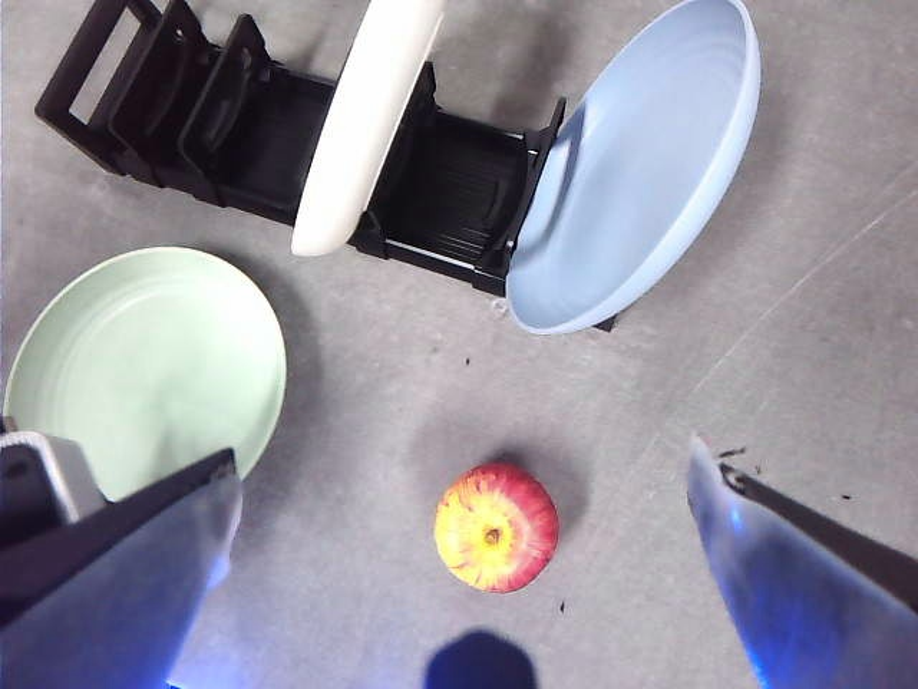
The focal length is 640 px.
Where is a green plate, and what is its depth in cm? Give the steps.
Location: (151, 365)
Edge pixels: (59, 295), (262, 453)
Span in the image = √((262 − 59)² + (453 − 295)²) = 257 px
Physical span ≈ 18.2 cm
Depth = focal length × physical span ÷ span in the image = 640 × 18.2 ÷ 257 = 45.3 cm
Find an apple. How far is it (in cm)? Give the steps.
Location: (495, 530)
Edge pixels: (452, 572), (541, 484)
Span in the image = √((541 − 452)² + (572 − 484)²) = 125 px
Physical span ≈ 6.8 cm
Depth = focal length × physical span ÷ span in the image = 640 × 6.8 ÷ 125 = 34.8 cm
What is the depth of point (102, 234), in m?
0.49
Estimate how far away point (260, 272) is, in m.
0.47
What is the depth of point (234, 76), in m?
0.45
